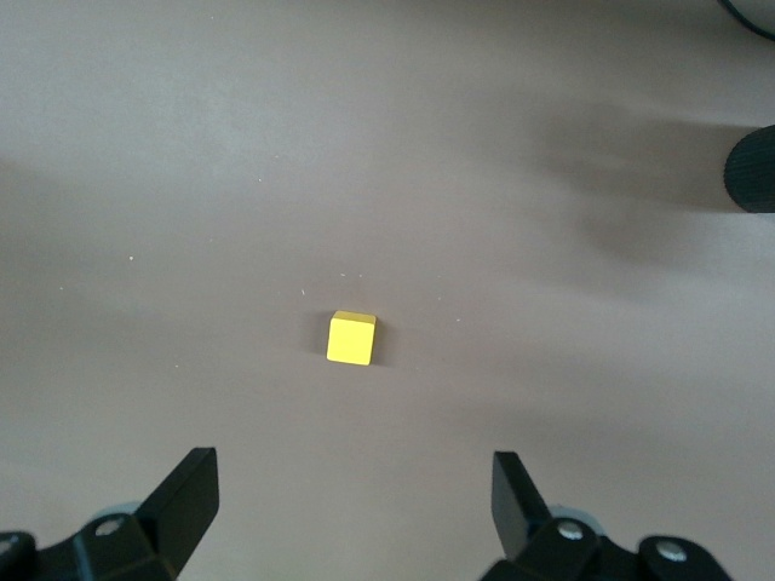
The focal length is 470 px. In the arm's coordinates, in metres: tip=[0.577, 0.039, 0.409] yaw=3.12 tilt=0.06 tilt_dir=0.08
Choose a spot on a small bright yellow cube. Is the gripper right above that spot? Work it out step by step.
Small bright yellow cube: at (351, 337)
Spot straight below the gripper: (397, 300)
Offset right in the picture ≈ -0.051 m
Offset up in the picture ≈ -0.036 m
Picture right, in the arm's axes = (cos(yaw), sin(yaw)) = (cos(3.12), sin(3.12)) = (-1.000, 0.022)
Picture up, in the arm's axes = (-sin(yaw), cos(yaw)) = (-0.022, -1.000)
Move = offset right × picture right + offset up × picture up = -0.051 × (-1.000, 0.022) + (-0.036) × (-0.022, -1.000) = (0.052, 0.035) m
New position = tip + move = (0.577, 0.039) + (0.052, 0.035) = (0.629, 0.074) m
Distance to move = √(0.052² + 0.035²) = 0.063 m
Lined up (within 0.02 m)? 0.063 ≥ 0.02, so no
